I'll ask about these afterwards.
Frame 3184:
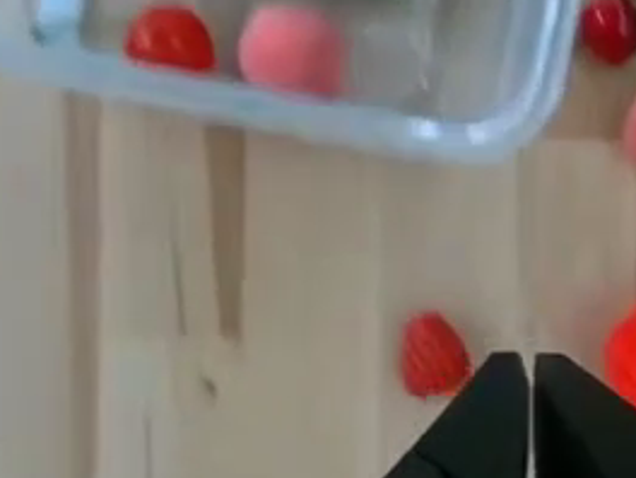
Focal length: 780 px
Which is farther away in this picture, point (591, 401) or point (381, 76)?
Point (381, 76).
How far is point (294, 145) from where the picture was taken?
26.0 cm.
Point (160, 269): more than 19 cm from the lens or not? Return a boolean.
True
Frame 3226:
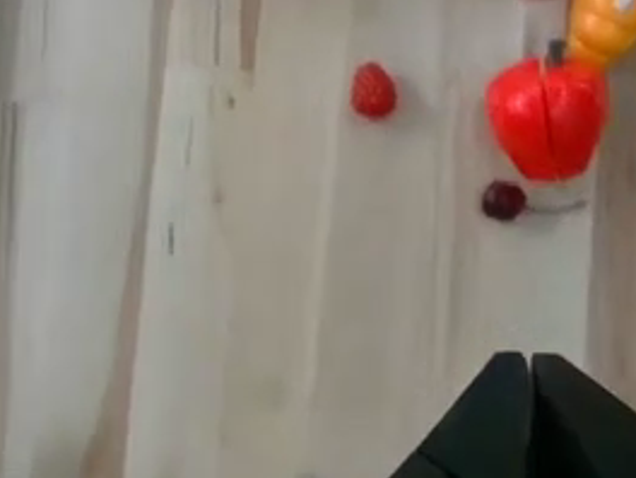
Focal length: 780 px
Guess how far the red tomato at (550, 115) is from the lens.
34.3 cm.
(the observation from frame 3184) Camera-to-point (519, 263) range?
26.1 cm.
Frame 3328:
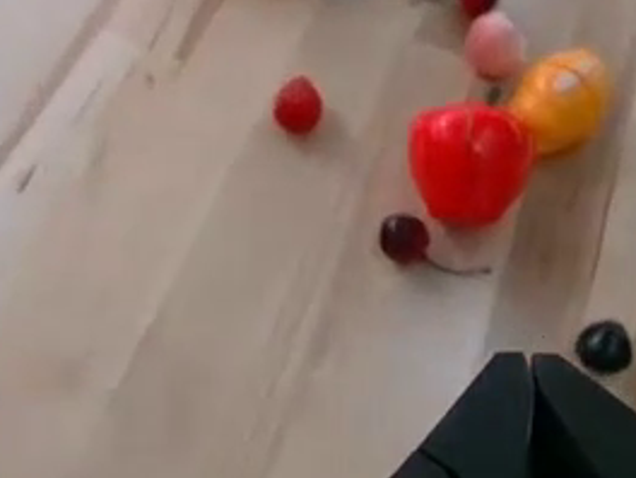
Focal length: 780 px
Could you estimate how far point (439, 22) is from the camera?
42.6 cm.
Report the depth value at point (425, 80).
40.8 cm.
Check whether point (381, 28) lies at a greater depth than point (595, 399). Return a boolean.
True
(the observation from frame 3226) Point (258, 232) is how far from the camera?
40.3 cm.
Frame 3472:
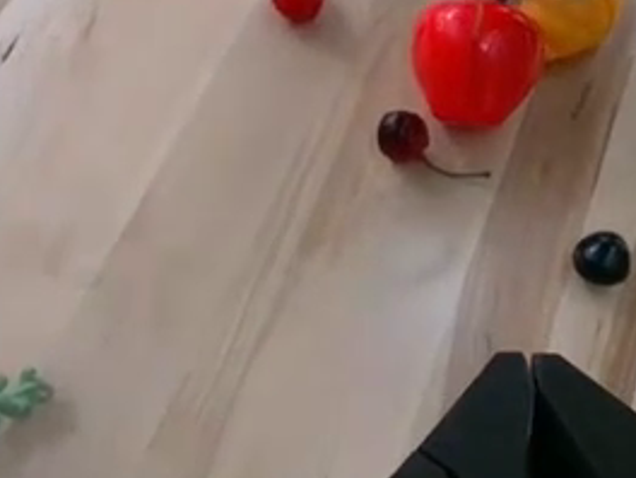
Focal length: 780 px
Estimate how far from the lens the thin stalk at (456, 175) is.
35.0 cm.
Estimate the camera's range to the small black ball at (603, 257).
32.3 cm.
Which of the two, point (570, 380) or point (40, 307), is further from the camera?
Point (40, 307).
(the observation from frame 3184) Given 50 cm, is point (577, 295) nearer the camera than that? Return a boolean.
True
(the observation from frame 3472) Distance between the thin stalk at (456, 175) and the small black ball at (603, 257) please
7.5 cm.
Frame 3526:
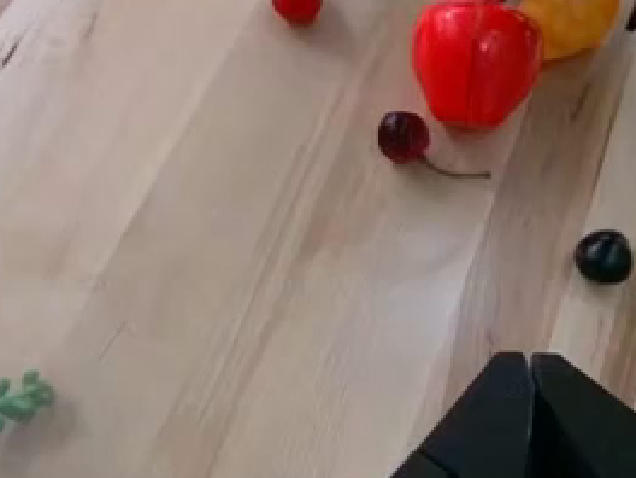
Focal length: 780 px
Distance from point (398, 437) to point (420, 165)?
12.1 cm.
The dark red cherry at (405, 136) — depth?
33.5 cm.
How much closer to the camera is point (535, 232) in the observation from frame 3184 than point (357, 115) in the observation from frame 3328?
13.4 cm.
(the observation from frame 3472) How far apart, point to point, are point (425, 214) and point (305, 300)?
6.6 cm.
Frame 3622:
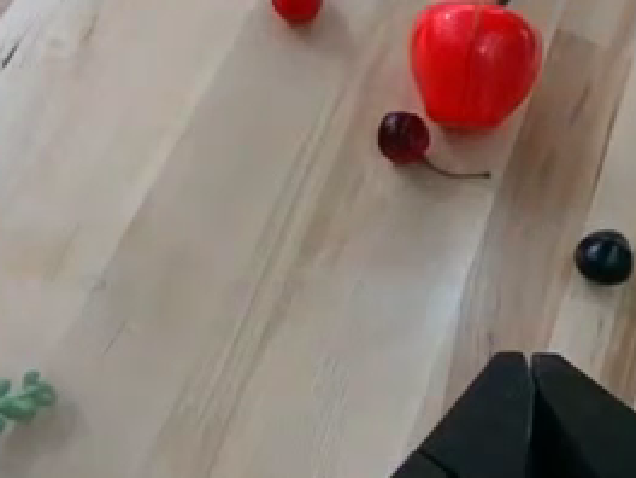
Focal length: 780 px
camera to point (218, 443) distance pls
30.2 cm.
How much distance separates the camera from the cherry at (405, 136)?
33.5 cm.
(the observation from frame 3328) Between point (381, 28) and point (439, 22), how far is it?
3.3 cm.
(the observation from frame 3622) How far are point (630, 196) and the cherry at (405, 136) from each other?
11.5 cm.
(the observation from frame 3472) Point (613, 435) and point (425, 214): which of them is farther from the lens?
Point (425, 214).
